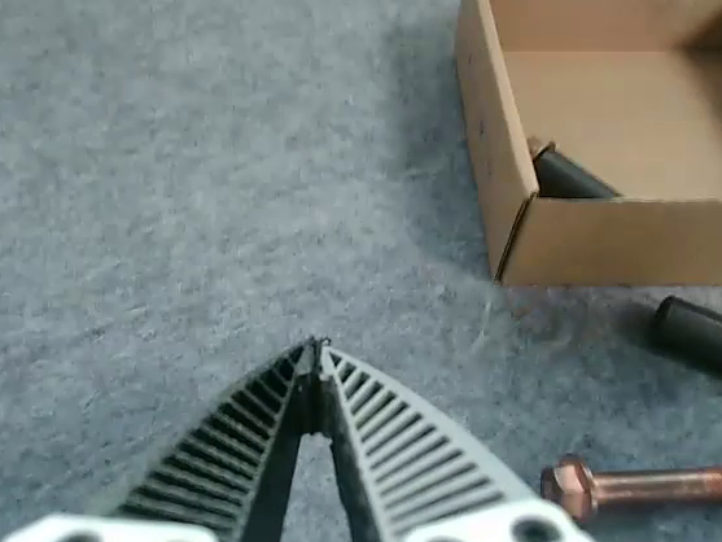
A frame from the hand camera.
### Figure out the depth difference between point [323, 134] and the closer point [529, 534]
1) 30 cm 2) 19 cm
2

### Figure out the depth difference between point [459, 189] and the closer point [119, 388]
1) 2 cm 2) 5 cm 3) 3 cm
2

